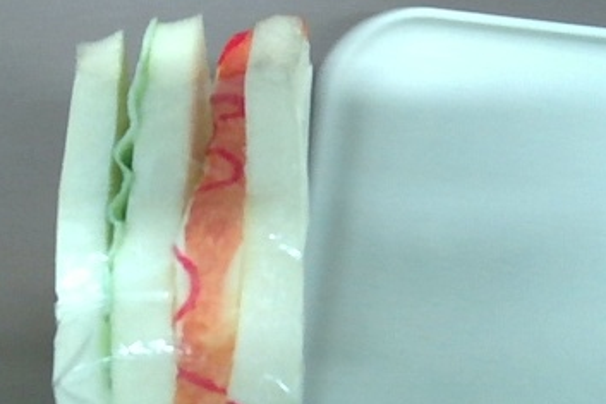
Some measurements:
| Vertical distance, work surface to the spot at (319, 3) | 0.0 inches |
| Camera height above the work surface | 9.7 inches |
